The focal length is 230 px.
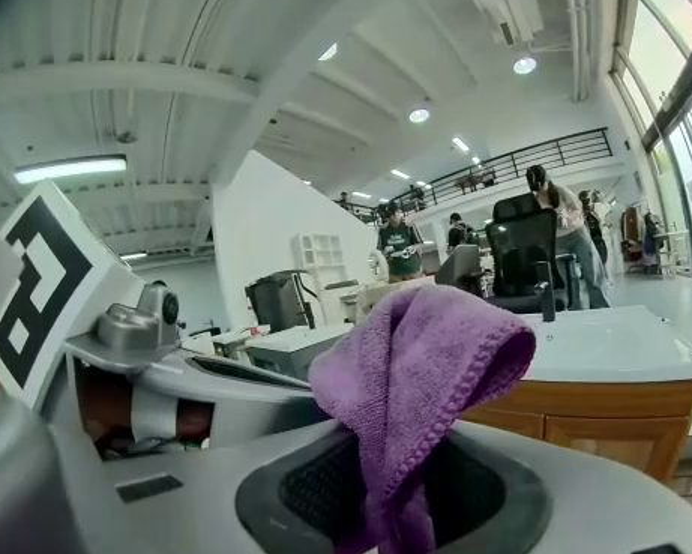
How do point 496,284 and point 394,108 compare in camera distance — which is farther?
point 394,108

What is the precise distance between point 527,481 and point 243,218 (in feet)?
12.34

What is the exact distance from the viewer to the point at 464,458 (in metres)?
0.06

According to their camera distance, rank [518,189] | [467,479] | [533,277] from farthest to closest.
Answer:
[518,189], [533,277], [467,479]

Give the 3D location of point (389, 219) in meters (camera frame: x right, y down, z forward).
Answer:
(0.434, -0.596, 2.302)

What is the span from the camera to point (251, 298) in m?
2.97

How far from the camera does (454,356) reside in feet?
0.23

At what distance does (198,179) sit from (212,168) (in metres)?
0.35

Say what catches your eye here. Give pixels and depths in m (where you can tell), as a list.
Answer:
- cabinet (614,422)
- cloth (412,370): 0.082 m

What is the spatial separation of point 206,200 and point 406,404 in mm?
3937

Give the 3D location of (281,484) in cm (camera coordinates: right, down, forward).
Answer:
(-2.1, 5.5, 4.8)

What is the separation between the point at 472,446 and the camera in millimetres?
57

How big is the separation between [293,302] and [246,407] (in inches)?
108.57

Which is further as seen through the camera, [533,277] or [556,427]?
[533,277]

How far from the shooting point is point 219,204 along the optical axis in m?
2.96

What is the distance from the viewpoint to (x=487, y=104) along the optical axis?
4.33 m

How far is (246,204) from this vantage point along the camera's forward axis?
3.44m

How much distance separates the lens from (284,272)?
9.144 ft
